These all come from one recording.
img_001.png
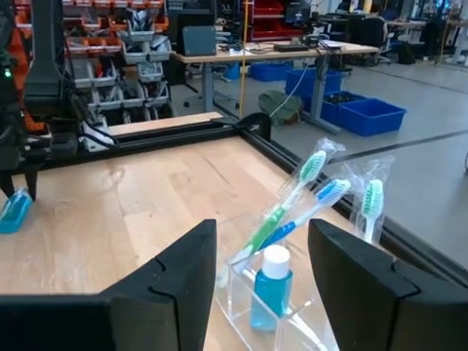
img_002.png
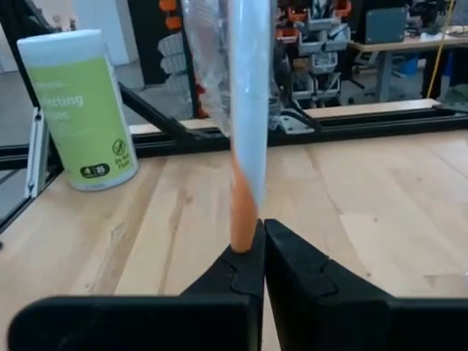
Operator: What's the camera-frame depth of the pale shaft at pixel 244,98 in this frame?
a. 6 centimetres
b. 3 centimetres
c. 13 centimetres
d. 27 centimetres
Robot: a.
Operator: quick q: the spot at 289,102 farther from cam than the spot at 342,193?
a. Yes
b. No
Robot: a.
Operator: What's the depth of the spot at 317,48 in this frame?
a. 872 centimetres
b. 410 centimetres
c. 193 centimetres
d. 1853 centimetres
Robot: c.
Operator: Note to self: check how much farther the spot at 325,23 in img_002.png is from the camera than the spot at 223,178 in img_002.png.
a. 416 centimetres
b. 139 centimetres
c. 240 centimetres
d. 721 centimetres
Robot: b.
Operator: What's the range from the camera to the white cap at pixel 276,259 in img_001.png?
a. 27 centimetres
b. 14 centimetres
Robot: a.
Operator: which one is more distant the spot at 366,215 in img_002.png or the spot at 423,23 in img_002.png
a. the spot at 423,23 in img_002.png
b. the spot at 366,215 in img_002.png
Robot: a.
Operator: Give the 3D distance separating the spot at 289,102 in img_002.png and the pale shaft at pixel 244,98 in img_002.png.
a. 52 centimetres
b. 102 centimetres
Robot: a.
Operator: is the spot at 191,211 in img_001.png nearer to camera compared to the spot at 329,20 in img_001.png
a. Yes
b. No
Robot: a.
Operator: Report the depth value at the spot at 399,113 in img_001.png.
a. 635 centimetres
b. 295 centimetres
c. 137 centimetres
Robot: b.
